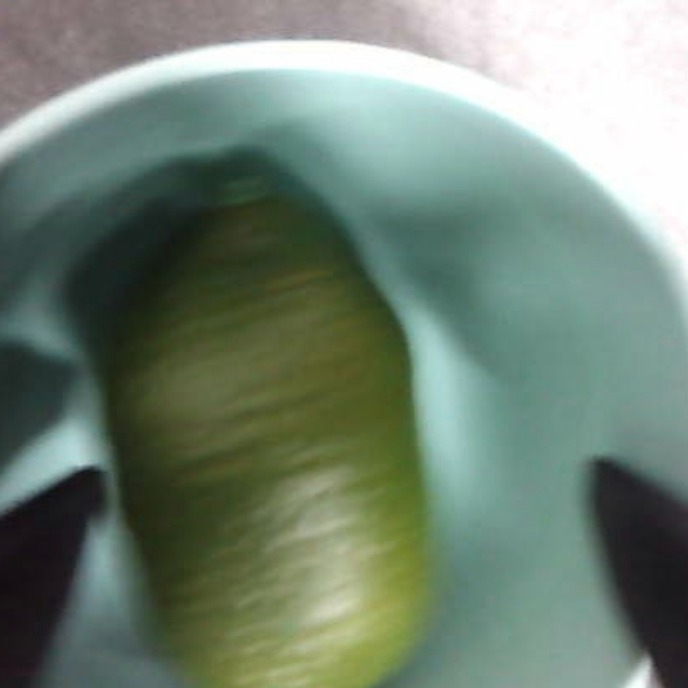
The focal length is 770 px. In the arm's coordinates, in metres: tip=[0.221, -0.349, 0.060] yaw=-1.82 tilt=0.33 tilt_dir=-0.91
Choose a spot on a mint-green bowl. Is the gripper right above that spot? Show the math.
Mint-green bowl: at (538, 298)
Spot straight below the gripper: (351, 482)
Gap right in the image ≈ 0.035 m
Gap up in the image ≈ 0.028 m
Image right, in the arm's axes = (cos(yaw), sin(yaw)) = (cos(-1.82), sin(-1.82)) = (-0.247, -0.969)
Image up, in the arm's axes = (-sin(yaw), cos(yaw)) = (0.969, -0.247)
Move = gap right × image right + gap up × image up = 0.035 × (-0.247, -0.969) + 0.028 × (0.969, -0.247) = (0.018, -0.041) m
Goal = tip + move = (0.221, -0.349) + (0.018, -0.041) = (0.239, -0.390) m
Distance to move = √(0.018² + (-0.041)²) = 0.045 m
Lined up (within 0.02 m)? 0.045 ≥ 0.02, so no
